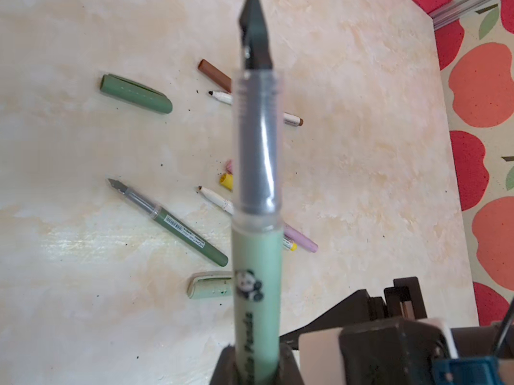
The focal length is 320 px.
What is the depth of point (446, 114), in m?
0.81
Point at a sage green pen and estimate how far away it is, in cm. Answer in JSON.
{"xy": [160, 216], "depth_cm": 26.1}
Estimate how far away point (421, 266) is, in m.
0.55
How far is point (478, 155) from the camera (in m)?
0.76
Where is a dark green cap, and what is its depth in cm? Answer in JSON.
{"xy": [125, 90], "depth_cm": 25.8}
